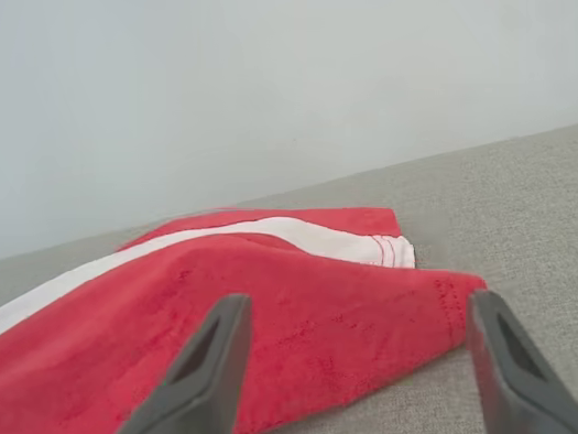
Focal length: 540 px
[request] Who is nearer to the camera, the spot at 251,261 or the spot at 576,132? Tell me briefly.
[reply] The spot at 251,261, by the look of it.
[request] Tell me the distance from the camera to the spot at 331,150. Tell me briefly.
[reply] 604 millimetres from the camera.
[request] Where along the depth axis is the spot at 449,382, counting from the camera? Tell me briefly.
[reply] 199 millimetres from the camera.
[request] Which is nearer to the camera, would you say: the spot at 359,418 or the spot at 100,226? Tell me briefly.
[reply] The nearer one is the spot at 359,418.
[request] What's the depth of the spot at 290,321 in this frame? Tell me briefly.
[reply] That's 210 millimetres.
